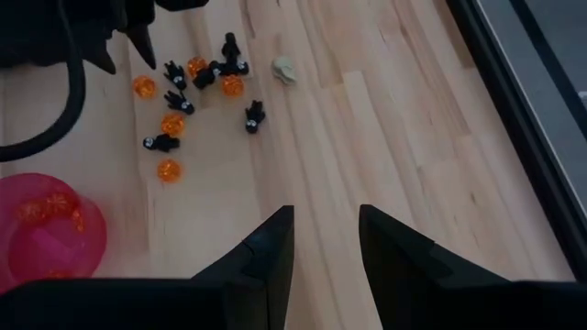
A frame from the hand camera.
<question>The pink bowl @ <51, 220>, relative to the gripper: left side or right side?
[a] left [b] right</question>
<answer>a</answer>
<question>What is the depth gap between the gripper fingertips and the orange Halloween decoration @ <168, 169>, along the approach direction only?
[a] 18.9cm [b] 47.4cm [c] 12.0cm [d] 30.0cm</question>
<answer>a</answer>
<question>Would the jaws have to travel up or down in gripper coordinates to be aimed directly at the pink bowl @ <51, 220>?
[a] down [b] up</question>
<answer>a</answer>
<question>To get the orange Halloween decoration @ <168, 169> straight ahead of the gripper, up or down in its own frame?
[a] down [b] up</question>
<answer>a</answer>
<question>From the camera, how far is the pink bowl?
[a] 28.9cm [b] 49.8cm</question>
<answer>a</answer>
